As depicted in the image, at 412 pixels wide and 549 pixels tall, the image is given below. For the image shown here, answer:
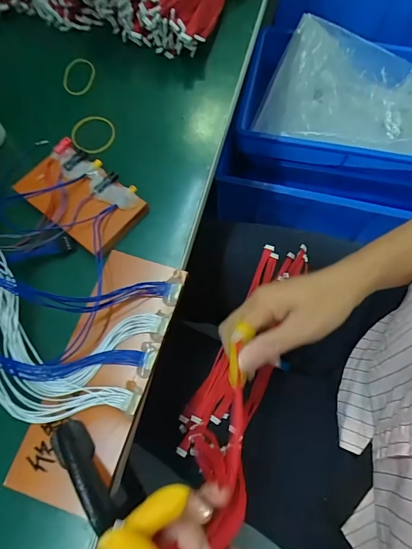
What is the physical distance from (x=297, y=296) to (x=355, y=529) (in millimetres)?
233

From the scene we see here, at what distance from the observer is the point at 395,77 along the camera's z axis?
750 mm

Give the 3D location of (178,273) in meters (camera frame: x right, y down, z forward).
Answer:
(-0.024, -0.001, 0.325)

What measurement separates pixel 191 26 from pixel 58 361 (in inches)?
15.54

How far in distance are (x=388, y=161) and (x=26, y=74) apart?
1.994 ft

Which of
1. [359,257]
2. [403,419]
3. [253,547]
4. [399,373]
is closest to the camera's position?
[403,419]

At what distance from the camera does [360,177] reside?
0.733 metres

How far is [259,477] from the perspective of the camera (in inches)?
15.73

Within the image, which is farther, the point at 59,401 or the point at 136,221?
the point at 136,221

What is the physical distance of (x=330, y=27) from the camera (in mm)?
732

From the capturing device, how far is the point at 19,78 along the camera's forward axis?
1.544 ft

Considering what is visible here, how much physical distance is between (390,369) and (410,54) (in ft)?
2.401

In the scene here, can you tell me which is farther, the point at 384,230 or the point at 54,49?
the point at 384,230

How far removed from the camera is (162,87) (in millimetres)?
433

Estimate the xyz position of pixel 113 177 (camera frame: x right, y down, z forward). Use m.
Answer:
(-0.091, -0.095, 0.358)

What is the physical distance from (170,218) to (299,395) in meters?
0.265

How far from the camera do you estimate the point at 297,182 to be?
2.588 feet

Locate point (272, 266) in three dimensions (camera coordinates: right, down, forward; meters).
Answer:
(0.084, -0.010, 0.460)

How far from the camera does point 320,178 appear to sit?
0.765 m

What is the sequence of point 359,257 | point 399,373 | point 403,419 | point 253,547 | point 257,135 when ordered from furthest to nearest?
point 257,135, point 253,547, point 359,257, point 399,373, point 403,419

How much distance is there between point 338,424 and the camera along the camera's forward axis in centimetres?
39.4

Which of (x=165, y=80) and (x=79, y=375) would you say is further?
(x=165, y=80)

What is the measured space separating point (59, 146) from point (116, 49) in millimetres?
172
